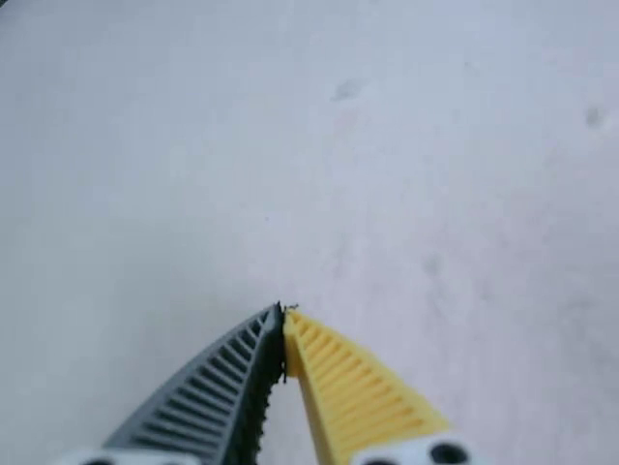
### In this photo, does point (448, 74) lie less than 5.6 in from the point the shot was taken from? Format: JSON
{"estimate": false}

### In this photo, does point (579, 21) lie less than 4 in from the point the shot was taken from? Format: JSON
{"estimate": false}

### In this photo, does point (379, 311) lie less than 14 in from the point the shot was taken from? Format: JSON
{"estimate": true}

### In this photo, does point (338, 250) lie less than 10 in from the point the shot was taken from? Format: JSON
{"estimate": true}

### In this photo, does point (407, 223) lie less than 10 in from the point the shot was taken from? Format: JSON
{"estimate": true}

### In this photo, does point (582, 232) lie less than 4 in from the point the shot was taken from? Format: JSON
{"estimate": false}

